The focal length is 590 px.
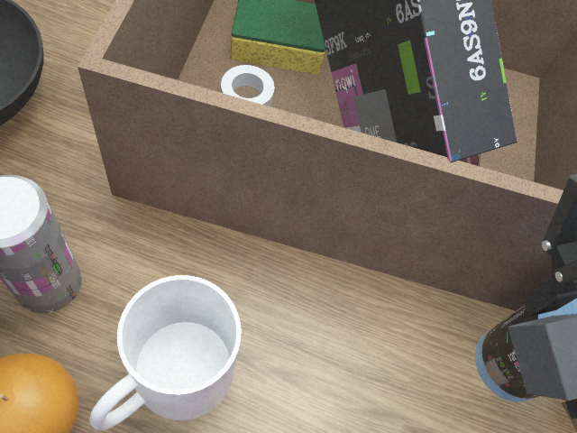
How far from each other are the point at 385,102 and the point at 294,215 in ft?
0.379

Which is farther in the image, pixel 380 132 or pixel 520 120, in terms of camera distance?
pixel 520 120

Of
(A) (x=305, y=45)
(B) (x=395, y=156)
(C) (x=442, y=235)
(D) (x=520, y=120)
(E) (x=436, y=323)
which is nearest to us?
(B) (x=395, y=156)

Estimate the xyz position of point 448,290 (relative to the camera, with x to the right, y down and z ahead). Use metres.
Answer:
(0.144, 0.067, 0.535)

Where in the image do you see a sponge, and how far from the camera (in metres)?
[278,34], 0.598 metres

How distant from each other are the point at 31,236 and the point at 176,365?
0.529 ft

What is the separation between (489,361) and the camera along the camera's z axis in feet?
1.585

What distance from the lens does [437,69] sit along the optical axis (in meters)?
0.382

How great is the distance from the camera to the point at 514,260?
0.461 metres

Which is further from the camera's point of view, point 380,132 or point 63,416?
point 380,132

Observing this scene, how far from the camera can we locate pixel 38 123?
22.20 inches

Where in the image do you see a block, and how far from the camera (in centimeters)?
(547, 355), 27.9 centimeters

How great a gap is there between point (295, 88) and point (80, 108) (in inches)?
8.47

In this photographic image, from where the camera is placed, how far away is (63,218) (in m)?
0.522

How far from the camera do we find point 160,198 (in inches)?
20.44

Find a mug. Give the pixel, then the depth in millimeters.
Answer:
(173, 351), 476 millimeters

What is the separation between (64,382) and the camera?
0.410 meters

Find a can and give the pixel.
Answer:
(34, 249)

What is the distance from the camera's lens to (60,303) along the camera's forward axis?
18.55 inches

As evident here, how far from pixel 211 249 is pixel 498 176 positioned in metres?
0.253

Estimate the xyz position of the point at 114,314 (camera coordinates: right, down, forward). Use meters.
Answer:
(-0.143, 0.080, 0.488)
